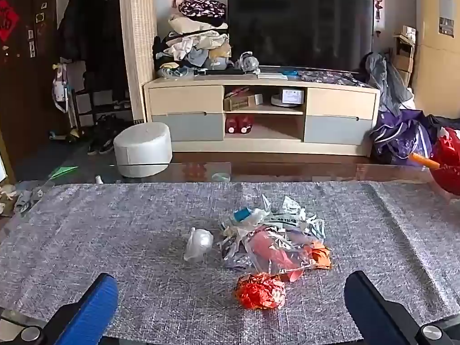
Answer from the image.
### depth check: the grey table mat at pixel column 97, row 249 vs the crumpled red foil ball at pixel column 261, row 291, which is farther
The grey table mat

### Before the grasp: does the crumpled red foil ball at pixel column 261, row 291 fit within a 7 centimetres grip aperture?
Yes

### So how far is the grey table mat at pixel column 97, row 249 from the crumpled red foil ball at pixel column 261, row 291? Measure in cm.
29.5 centimetres

